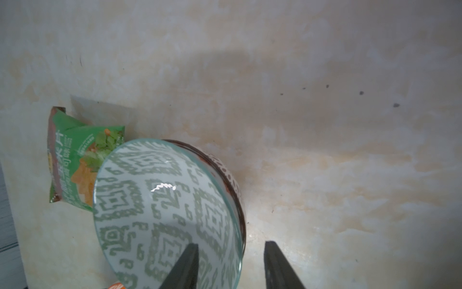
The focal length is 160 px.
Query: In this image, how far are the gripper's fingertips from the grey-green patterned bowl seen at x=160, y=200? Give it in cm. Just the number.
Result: 7.0
